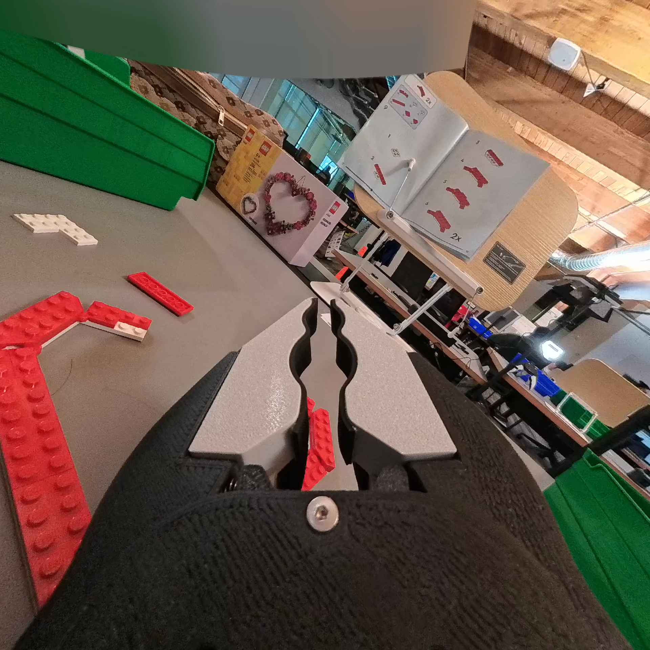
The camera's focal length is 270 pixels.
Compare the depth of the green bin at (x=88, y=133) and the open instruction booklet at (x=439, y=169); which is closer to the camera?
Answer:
green bin
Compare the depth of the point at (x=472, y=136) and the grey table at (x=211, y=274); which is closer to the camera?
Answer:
grey table at (x=211, y=274)
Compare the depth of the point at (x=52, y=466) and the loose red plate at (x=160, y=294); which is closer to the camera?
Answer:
point at (x=52, y=466)
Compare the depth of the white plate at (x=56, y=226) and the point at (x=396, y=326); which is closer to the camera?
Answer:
white plate at (x=56, y=226)
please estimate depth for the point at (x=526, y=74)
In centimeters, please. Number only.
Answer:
341.9
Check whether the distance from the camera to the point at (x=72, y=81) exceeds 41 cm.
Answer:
no
